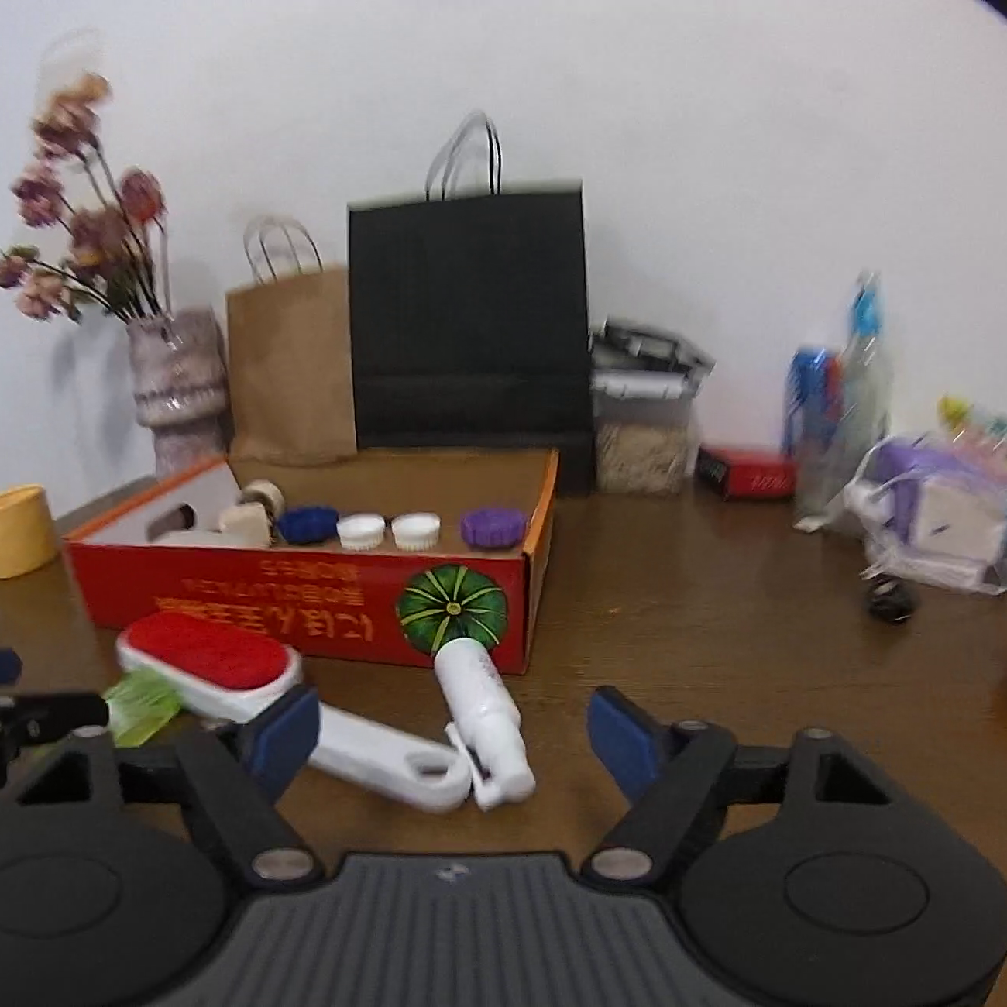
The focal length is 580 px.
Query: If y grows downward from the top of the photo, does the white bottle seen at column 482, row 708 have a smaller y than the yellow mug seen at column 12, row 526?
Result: No.
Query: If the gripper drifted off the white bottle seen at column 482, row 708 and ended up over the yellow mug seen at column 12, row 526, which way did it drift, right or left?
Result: Left.
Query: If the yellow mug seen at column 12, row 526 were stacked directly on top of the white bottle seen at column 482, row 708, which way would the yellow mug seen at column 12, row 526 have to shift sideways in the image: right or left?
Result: Right.
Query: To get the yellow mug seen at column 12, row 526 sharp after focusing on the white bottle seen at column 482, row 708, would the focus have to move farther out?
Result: Yes.
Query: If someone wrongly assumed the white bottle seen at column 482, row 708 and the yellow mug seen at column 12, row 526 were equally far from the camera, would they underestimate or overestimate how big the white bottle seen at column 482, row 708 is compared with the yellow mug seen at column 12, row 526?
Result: Overestimate.
